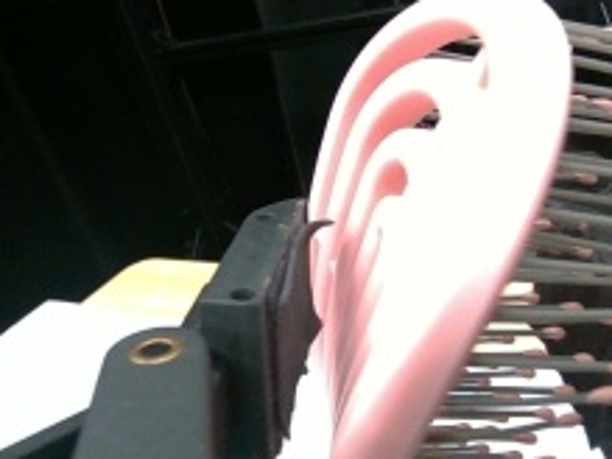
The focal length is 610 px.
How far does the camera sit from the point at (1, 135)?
About 1.24 meters

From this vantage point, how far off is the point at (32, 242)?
About 1.30 meters

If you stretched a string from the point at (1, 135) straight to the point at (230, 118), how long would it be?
About 0.47 meters

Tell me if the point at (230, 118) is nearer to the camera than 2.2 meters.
Yes

